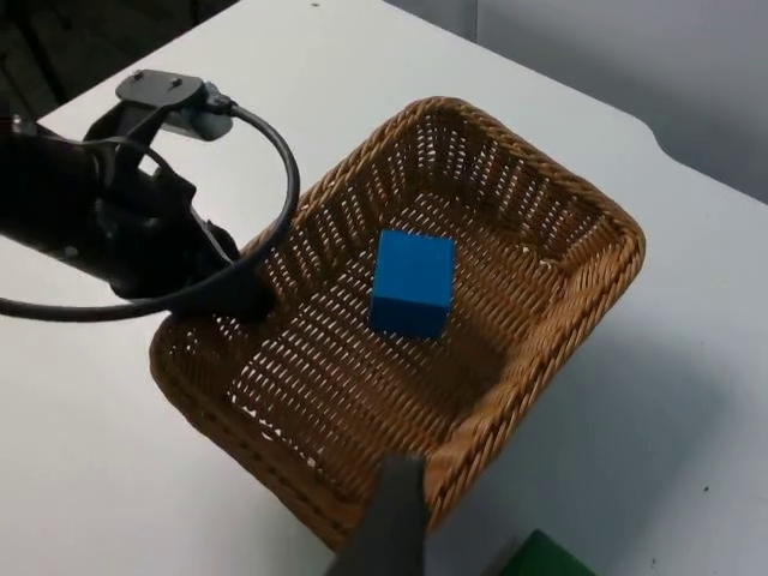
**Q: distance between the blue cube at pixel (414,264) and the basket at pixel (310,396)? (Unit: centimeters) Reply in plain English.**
~11.4 centimeters

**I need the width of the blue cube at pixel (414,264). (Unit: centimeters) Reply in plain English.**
Probably around 5.2 centimeters.

